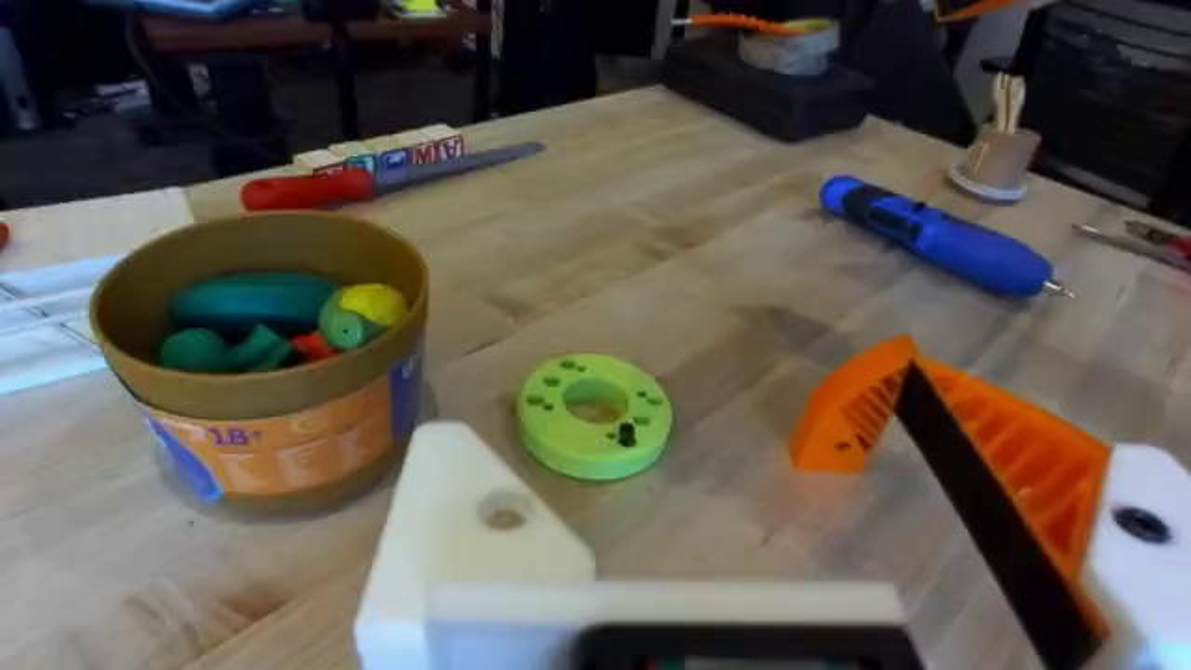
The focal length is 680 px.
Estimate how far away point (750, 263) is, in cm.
56.9
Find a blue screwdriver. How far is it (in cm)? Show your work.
Position in the image: (961, 248)
Endpoints: (937, 264), (957, 219)
Apparent size = √((957 - 937)² + (264 - 219)²) = 49 px
True size ≈ 4.2 cm
Distance = focal length · true size / apparent size = 680 · 4.2 / 49 = 58.3 cm
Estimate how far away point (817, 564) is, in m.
0.34
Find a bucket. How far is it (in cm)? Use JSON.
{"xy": [283, 438], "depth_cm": 28.1}
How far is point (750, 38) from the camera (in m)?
0.83
